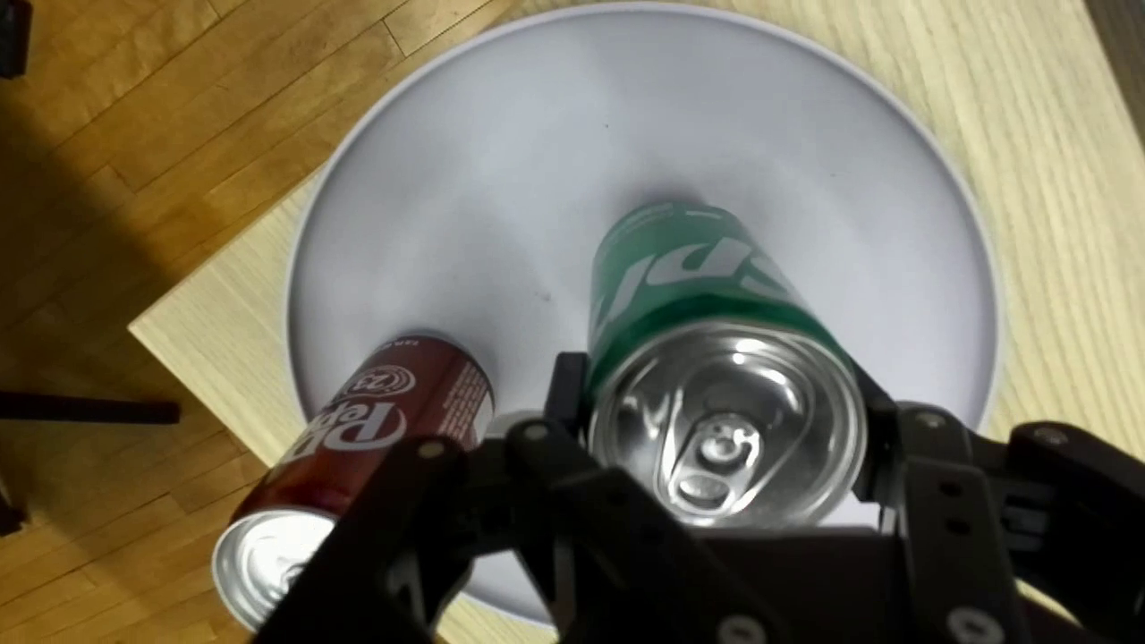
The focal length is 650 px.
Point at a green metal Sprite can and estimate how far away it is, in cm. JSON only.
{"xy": [729, 421], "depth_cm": 13.8}
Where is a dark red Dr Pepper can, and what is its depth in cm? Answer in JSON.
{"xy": [415, 392], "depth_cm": 22.1}
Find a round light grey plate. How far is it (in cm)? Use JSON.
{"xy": [614, 105], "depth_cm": 21.9}
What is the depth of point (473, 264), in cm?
24.6
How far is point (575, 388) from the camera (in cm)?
14.6
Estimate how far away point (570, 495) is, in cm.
9.4
